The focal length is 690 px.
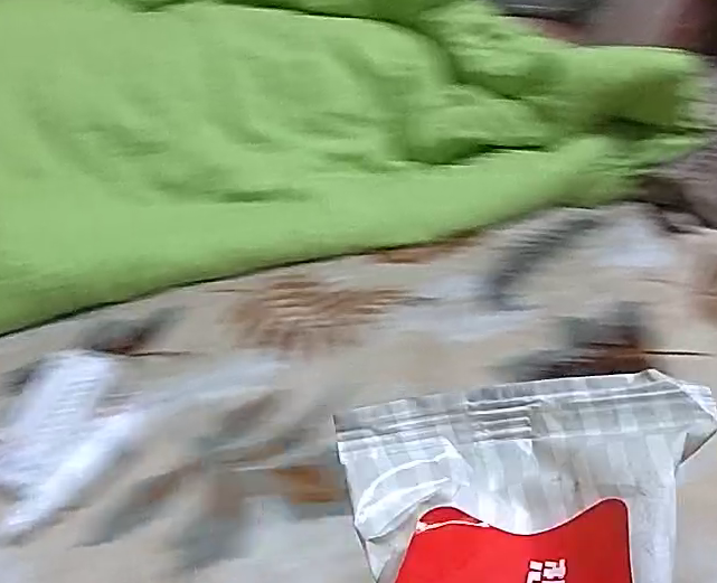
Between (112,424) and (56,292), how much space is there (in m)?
0.239

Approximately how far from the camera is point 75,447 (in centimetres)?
36.8

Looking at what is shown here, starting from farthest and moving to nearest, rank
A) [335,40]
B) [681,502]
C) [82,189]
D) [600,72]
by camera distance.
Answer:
[335,40], [600,72], [82,189], [681,502]

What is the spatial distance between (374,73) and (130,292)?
36.0cm

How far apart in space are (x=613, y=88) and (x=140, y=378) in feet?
1.781

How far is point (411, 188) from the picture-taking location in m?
0.667

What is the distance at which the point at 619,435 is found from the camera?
11.0 centimetres

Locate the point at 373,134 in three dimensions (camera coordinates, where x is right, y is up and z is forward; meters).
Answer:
(0.011, 0.173, 0.744)

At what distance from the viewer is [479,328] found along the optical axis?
0.498 m

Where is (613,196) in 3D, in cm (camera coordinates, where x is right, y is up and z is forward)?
(27.6, 11.5, 72.9)

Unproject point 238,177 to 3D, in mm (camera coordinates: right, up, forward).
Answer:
(-117, 113, 659)

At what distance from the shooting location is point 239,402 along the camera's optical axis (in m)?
0.429

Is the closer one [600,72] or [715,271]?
[715,271]

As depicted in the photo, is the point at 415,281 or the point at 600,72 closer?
the point at 415,281

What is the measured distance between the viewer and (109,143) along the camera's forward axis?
0.647m

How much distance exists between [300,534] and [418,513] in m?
0.222

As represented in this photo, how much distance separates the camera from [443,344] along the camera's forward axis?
0.464 metres

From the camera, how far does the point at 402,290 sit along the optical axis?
0.556 metres

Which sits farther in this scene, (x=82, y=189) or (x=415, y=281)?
(x=82, y=189)

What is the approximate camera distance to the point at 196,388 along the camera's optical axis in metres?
0.445

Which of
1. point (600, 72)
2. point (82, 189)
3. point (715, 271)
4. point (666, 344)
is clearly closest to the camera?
point (666, 344)

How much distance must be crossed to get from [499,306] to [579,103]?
296 millimetres

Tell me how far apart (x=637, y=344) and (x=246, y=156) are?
16.37 inches
